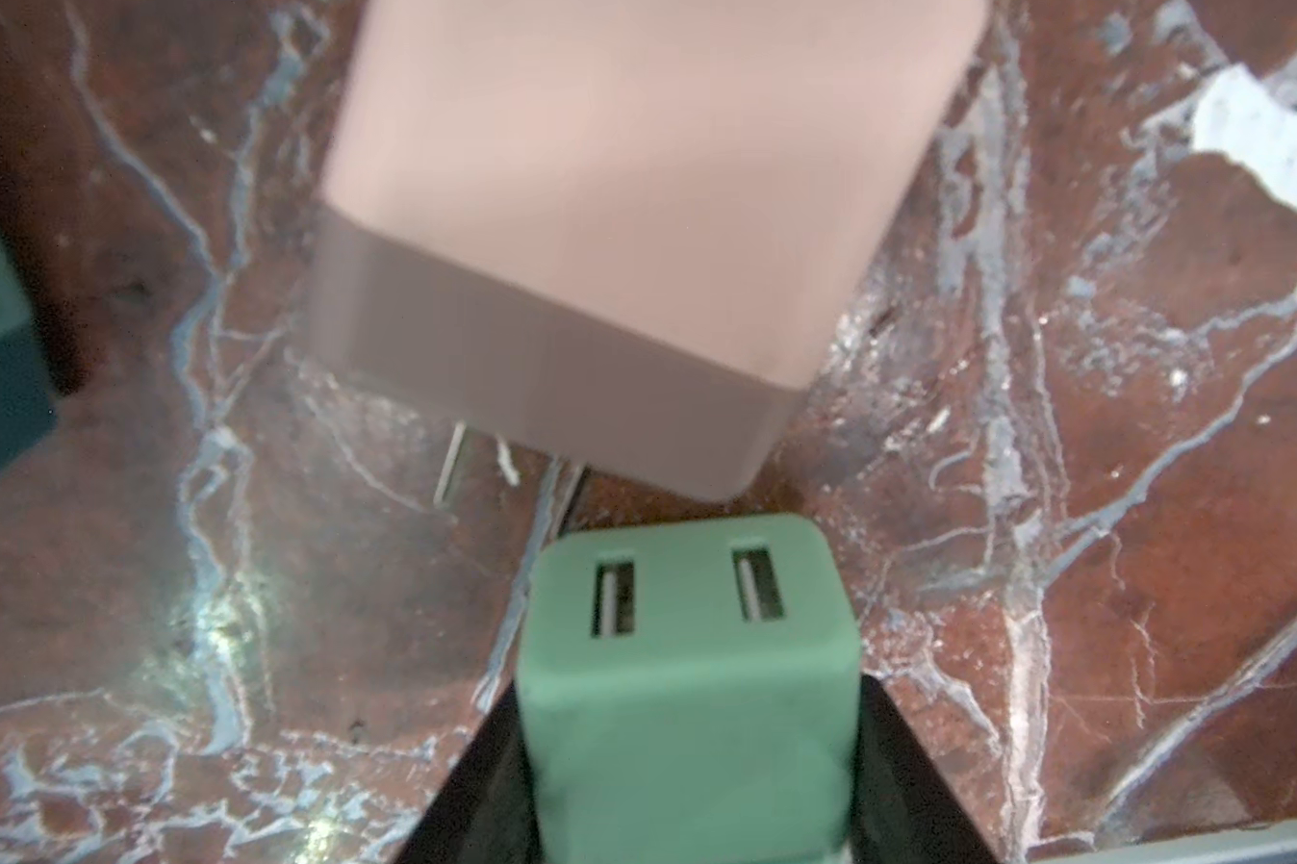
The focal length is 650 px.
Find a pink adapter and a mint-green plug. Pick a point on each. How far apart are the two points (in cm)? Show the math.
Pink adapter: pixel (636, 119), depth ≈ 4.5 cm
Mint-green plug: pixel (687, 600), depth ≈ 7.9 cm
Gap in the image plane ≈ 4.4 cm
Depth gap = 7.9 − 4.5 = 3.4 cm
Distance = √(gap in the image plane² + depth gap²) = √(4.4² + 3.4²) = 5.6 cm
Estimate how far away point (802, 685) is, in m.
0.07
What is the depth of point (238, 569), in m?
0.09
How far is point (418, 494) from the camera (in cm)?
8.7
